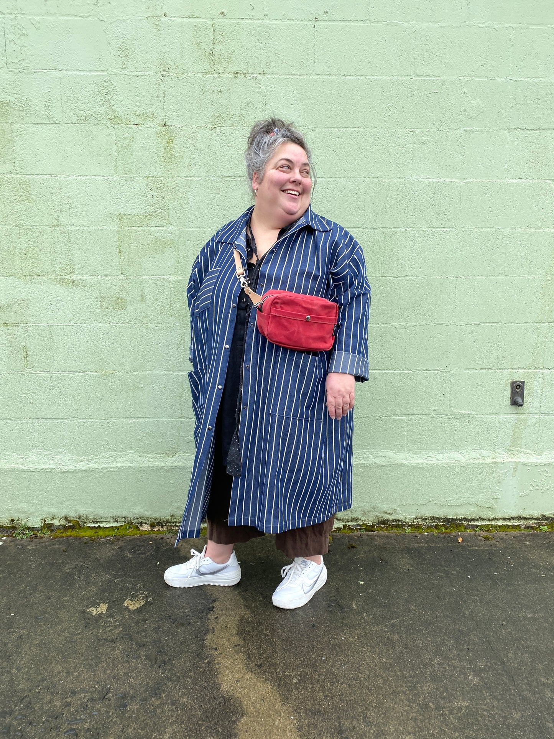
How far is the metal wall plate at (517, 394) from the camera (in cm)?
281.2
